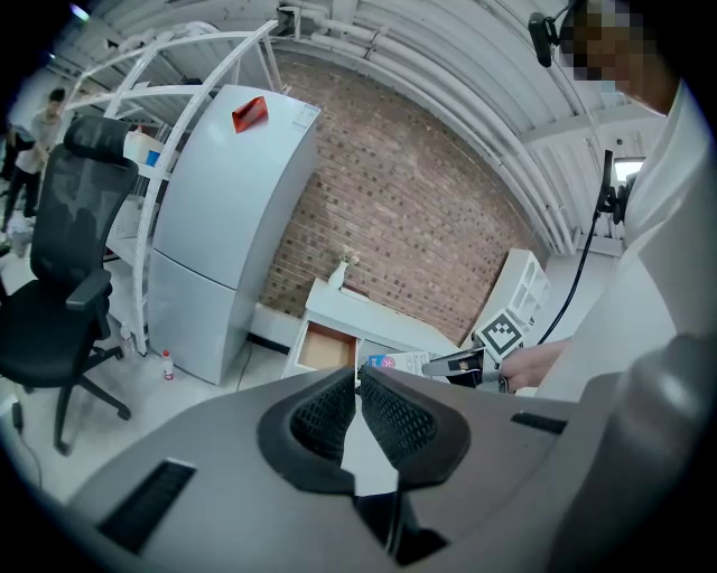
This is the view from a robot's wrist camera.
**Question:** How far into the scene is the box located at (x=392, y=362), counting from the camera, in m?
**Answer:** 0.337m.

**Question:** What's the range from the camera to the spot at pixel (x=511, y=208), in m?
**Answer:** 1.618m.

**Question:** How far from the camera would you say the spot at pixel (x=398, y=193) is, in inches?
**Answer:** 52.1in.

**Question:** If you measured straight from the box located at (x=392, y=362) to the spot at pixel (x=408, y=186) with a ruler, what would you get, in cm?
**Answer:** 145.8cm.

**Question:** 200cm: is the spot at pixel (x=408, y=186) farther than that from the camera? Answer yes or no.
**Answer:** No.

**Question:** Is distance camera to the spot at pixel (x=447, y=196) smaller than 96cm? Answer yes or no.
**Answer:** No.

